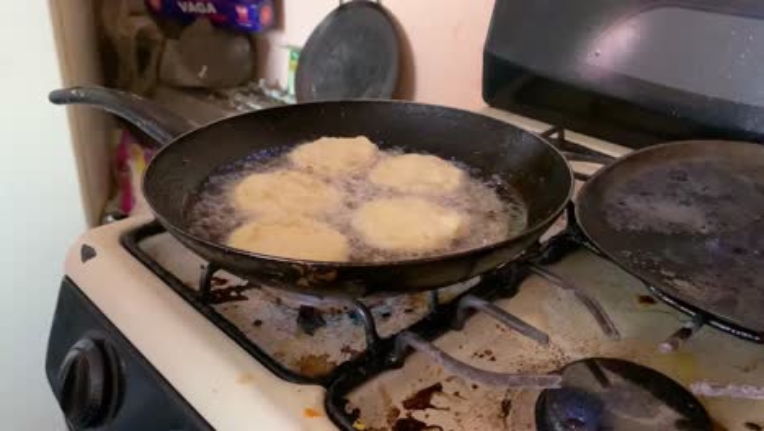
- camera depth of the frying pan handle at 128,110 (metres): 0.839
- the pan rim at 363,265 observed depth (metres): 0.659
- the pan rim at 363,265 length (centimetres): 25.0
